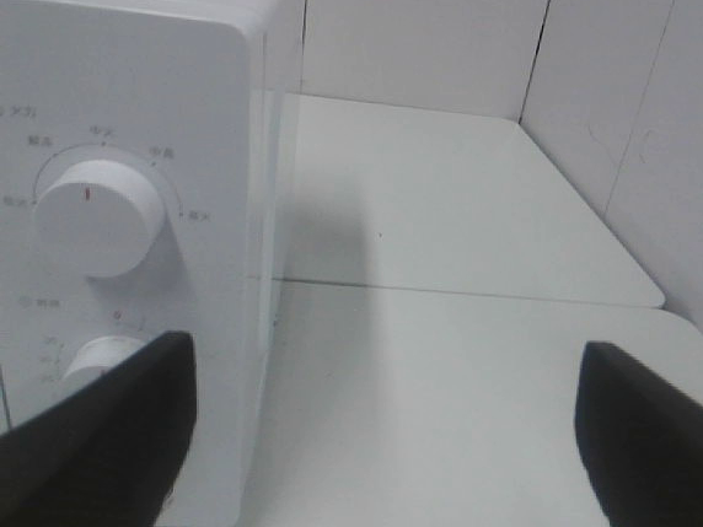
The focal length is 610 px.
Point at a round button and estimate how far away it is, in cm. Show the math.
Pixel: (100, 216)
Endpoints: (68, 268), (127, 167)
Span in pixels = sqrt((127 - 68)^2 + (268 - 167)^2) = 117 px
Physical span ≈ 3.8 cm
Distance from the camera = focal length * physical span / span in pixels = 610 * 3.8 / 117 = 19.8 cm
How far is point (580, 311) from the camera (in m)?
0.519
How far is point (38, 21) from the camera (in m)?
0.181
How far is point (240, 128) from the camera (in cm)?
20.4
